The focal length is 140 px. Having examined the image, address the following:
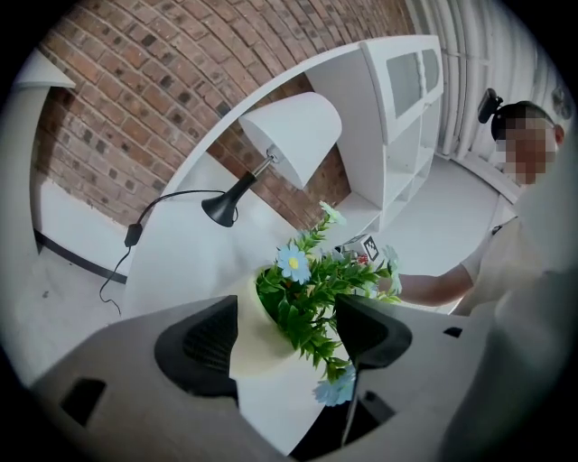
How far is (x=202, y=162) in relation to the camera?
1.161ft

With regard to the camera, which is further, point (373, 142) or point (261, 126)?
point (373, 142)

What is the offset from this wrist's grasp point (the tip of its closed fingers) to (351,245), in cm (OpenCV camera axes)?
(13.6, -1.5, 18.6)

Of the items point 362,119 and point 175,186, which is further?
point 362,119

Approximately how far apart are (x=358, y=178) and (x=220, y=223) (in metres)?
0.67

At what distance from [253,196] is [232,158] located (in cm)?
16.8

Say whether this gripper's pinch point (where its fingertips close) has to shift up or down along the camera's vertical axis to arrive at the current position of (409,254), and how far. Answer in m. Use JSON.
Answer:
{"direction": "down", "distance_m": 0.132}

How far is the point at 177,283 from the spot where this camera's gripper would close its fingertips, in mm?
138

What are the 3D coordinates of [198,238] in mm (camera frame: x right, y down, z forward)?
(-156, 16, 208)

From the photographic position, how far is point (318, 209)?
2.906 ft

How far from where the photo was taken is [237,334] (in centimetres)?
8.6

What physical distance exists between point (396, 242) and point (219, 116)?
1.21 metres

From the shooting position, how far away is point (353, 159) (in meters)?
0.54

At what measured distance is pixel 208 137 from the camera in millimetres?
165

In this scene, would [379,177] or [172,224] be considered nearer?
[172,224]

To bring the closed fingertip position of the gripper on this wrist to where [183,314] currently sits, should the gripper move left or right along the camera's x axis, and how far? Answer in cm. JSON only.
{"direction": "left", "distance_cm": 6.2}

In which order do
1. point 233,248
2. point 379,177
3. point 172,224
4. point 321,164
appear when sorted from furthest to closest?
point 321,164, point 379,177, point 233,248, point 172,224

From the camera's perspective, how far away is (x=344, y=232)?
718 mm

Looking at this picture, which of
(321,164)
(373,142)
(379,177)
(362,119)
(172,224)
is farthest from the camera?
(321,164)

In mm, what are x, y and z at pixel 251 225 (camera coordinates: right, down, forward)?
(-136, -15, 478)

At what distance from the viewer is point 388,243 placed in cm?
83.5

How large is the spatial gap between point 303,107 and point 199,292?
0.35 m

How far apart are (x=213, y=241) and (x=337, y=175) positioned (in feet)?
2.52

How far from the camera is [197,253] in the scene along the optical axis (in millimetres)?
186

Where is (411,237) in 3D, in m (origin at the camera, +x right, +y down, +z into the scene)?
(0.931, 0.064, 0.831)

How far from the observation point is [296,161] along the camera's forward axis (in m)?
0.23

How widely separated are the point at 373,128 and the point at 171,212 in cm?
55.9
